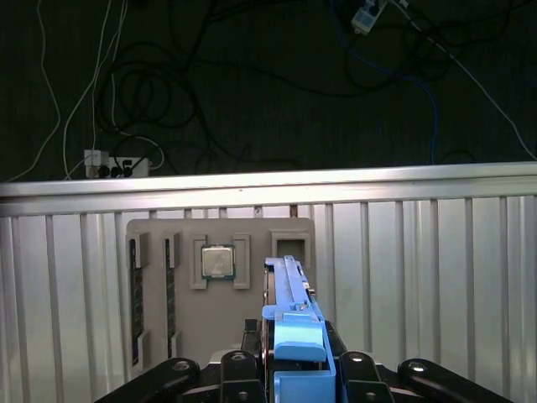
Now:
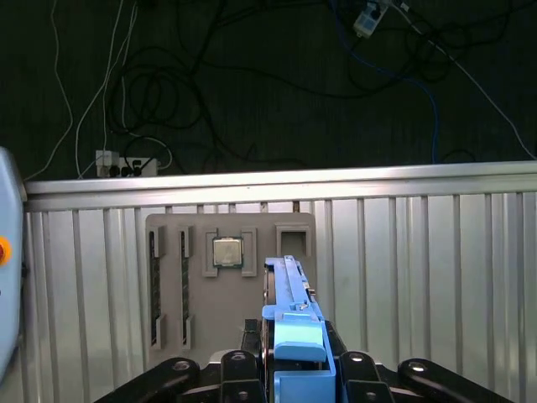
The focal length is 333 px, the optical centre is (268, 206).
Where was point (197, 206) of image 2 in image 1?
[184, 210]
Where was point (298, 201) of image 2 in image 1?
[295, 205]
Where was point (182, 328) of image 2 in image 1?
[167, 347]
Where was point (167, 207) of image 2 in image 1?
[151, 212]
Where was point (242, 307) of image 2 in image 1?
[234, 322]
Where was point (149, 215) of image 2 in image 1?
[131, 220]
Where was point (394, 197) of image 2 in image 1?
[401, 201]
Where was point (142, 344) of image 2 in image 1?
[123, 363]
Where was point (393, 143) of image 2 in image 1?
[392, 142]
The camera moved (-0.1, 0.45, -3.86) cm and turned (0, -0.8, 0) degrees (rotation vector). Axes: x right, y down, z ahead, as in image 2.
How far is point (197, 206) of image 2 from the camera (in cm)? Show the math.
In image 1: (184, 210)
Lens distortion: small
Corrected for the turn = (184, 210) rotated by (0, 0.8, 0) degrees = (189, 210)
Parallax in x = 189 - 197 = -8 px, too small to triangulate
Estimated depth: about 41.5 cm
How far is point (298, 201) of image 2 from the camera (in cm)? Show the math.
In image 1: (295, 205)
Lens distortion: small
Corrected for the turn = (295, 205) rotated by (0, 0.8, 0) degrees = (300, 205)
Parallax in y = 205 - 201 = 4 px, too small to triangulate
Estimated depth: about 41.5 cm
